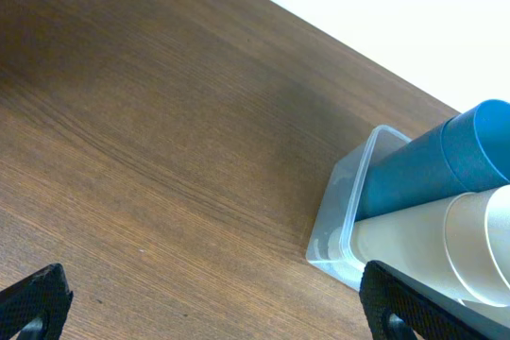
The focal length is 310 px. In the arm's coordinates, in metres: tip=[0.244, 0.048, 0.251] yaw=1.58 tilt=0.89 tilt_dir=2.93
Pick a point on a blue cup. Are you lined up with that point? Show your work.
Blue cup: at (459, 160)
Where the gripper would land, going straight down: (151, 294)
Error right in the picture: about 0.242 m
Error up in the picture: about 0.108 m
Picture right, in the arm's axes = (cos(yaw), sin(yaw)) = (cos(1.58), sin(1.58)) = (-0.009, 1.000)
Picture up, in the arm's axes = (-sin(yaw), cos(yaw)) = (-1.000, -0.009)
Move = error right * picture right + error up * picture up = 0.242 * (-0.009, 1.000) + 0.108 * (-1.000, -0.009) = (-0.110, 0.241) m
New position = tip + move = (0.244, 0.048) + (-0.110, 0.241) = (0.134, 0.289) m
Length of the move = sqrt((-0.110)^2 + 0.241^2) = 0.265 m
Lined up (within 0.02 m)? 0.265 >= 0.02, so no
